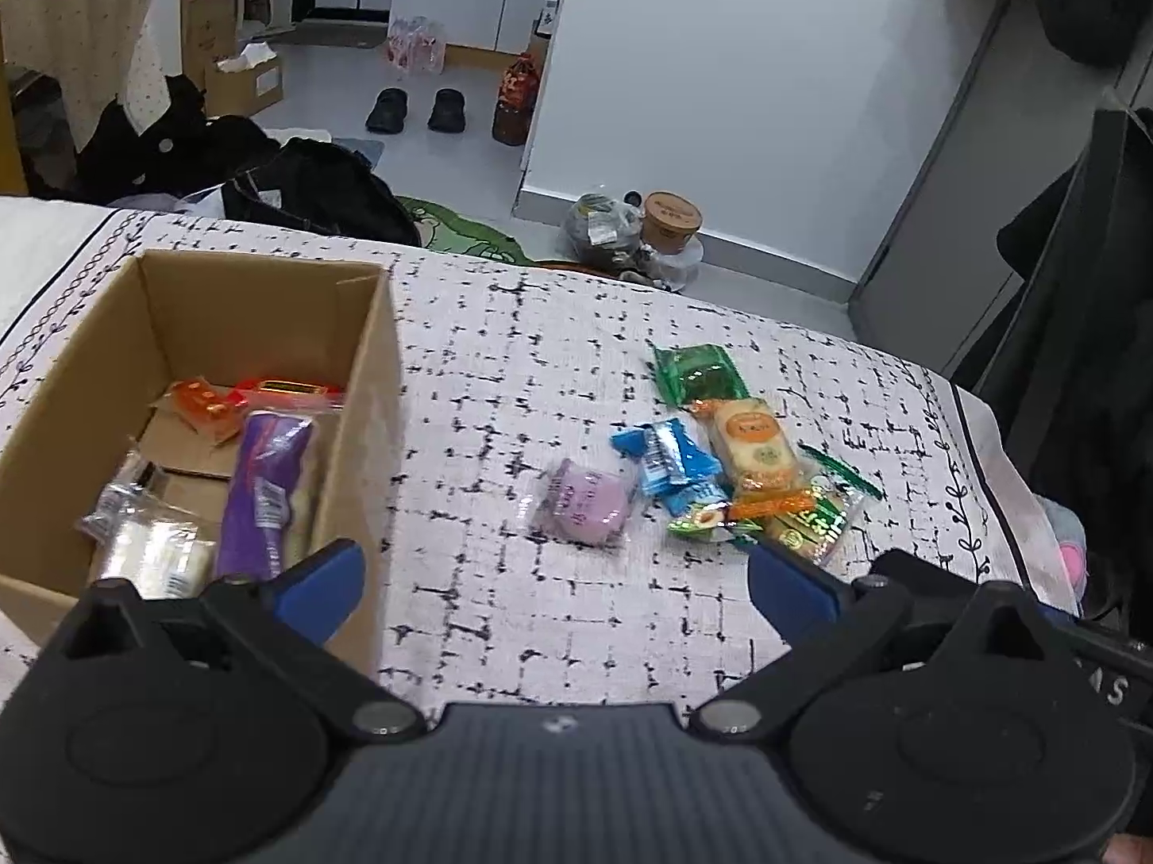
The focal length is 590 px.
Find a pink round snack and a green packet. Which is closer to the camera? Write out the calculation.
Pink round snack: pixel (586, 505), depth ≈ 30.5 cm
Green packet: pixel (697, 370), depth ≈ 37.8 cm
Comparison: 30.5 < 37.8
Answer: pink round snack
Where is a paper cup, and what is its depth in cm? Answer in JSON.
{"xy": [673, 220], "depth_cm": 123.8}
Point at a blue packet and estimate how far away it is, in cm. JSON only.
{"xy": [665, 462], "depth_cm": 32.0}
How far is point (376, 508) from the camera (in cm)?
26.6
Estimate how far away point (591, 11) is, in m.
1.047
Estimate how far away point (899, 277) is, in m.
1.257
